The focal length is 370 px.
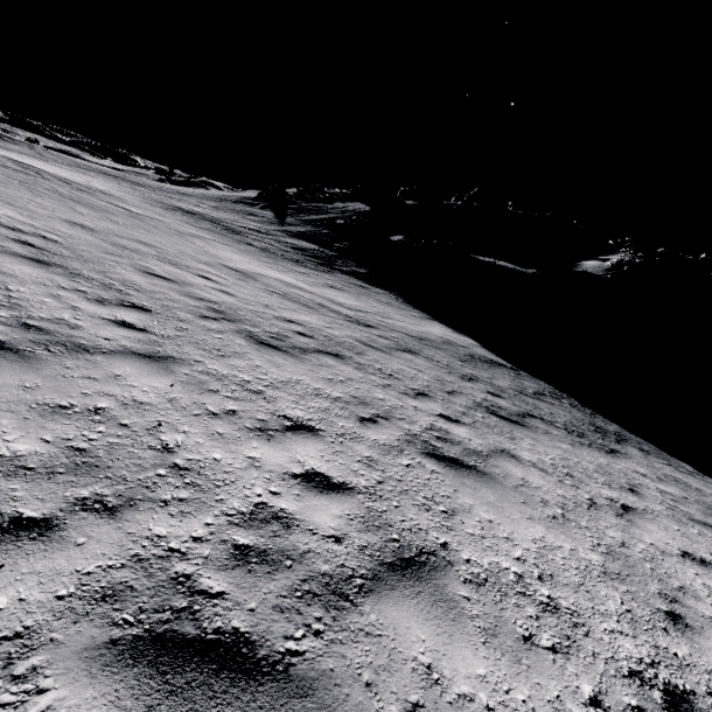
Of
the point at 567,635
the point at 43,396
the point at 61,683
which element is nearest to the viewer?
the point at 61,683

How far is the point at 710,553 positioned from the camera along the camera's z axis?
19.3 ft

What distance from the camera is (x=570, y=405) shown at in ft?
42.8

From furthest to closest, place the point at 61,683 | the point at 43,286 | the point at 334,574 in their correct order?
1. the point at 43,286
2. the point at 334,574
3. the point at 61,683

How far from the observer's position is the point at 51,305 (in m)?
5.46

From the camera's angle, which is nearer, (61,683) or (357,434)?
(61,683)

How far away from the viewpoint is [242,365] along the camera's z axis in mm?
6028

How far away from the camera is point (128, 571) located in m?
2.30

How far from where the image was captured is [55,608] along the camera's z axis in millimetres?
1983

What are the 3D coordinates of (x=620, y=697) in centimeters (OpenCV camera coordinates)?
(196, 252, 275)

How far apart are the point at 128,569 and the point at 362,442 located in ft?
10.2

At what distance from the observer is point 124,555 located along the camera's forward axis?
2383 millimetres

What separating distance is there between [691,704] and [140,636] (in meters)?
4.10

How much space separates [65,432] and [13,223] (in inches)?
334

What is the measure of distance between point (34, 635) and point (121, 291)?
6.69 meters

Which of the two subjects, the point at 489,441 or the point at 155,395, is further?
the point at 489,441

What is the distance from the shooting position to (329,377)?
7.08 meters

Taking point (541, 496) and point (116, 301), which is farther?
point (116, 301)

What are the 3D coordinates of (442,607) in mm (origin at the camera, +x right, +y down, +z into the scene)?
(683, 1964, 2928)

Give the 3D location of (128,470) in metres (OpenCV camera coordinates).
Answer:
(-1.82, 0.92, 3.04)

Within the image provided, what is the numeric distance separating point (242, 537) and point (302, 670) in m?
0.99

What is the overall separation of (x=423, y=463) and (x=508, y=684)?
8.91ft

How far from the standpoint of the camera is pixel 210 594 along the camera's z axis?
2350 mm
